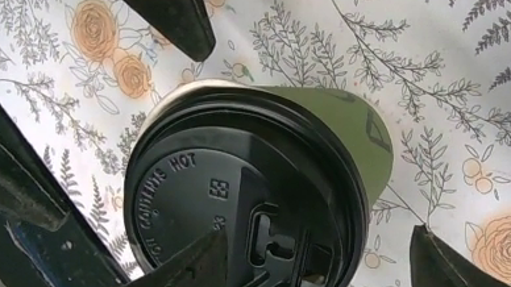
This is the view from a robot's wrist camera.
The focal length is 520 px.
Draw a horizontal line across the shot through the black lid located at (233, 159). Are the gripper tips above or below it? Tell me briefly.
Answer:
In the shot, the gripper tips are below the black lid located at (233, 159).
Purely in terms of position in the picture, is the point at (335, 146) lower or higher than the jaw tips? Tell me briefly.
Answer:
In the picture, the point at (335, 146) appears higher than the jaw tips.
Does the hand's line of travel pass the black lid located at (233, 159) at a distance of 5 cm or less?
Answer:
yes
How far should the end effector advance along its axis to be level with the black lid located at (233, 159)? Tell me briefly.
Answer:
The approach-axis offset between the TCP and the black lid located at (233, 159) is 0.026 m.
